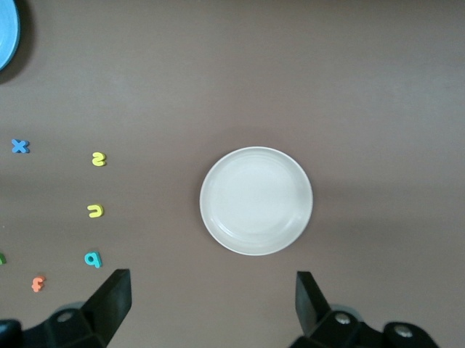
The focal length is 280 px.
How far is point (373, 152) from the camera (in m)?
0.51
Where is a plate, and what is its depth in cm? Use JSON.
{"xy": [257, 196], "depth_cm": 51.3}
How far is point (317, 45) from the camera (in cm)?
47.7
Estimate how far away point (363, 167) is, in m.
0.51
